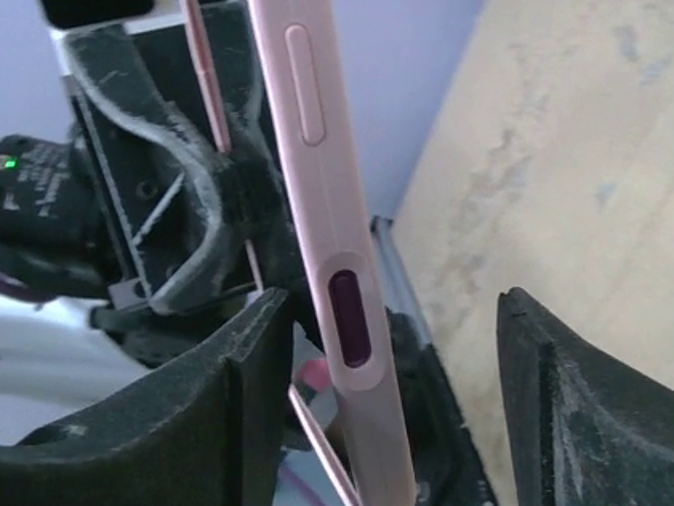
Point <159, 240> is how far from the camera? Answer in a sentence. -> From where the picture was taken, point <159, 240> is about 22.8 cm away.
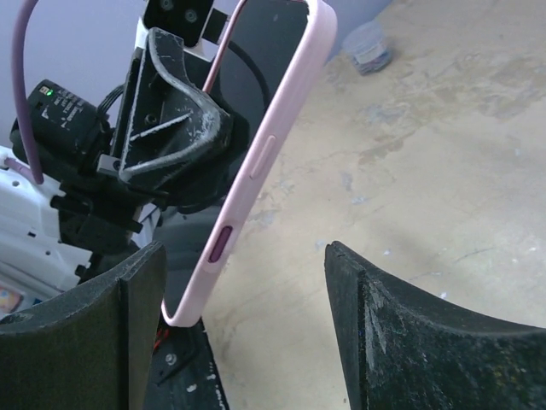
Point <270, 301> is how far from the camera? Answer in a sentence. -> From where the picture was taken, point <270, 301> is about 42.8 cm away.
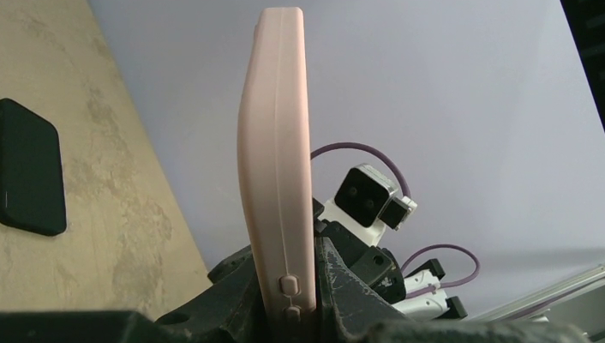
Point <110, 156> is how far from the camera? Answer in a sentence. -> From where the picture was taken, point <110, 156> is about 59.3 cm away.
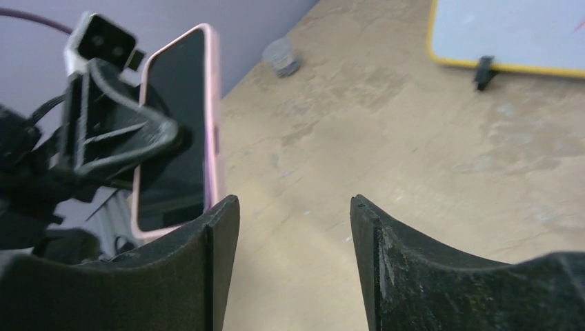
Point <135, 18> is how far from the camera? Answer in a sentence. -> From where the picture was taken, point <135, 18> is about 56.4 cm away.
